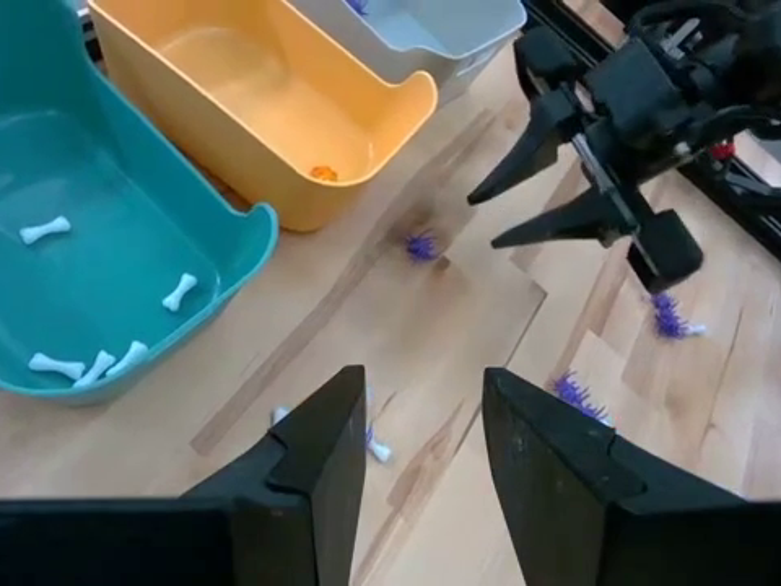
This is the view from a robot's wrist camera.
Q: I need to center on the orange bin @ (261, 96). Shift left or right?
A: Left
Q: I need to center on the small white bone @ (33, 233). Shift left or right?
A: Left
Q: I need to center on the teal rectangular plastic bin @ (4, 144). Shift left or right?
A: Left
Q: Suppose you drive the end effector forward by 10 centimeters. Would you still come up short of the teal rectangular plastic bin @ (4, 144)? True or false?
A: True
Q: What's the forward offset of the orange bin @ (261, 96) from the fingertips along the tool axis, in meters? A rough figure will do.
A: 0.33 meters
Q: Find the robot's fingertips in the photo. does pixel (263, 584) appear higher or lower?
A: Lower
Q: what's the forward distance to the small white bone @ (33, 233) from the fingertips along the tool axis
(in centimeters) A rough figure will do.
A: 19 centimeters
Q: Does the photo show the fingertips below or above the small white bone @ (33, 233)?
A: Below
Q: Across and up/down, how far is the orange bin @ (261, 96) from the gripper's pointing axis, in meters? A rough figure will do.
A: Left 0.10 meters, up 0.06 meters
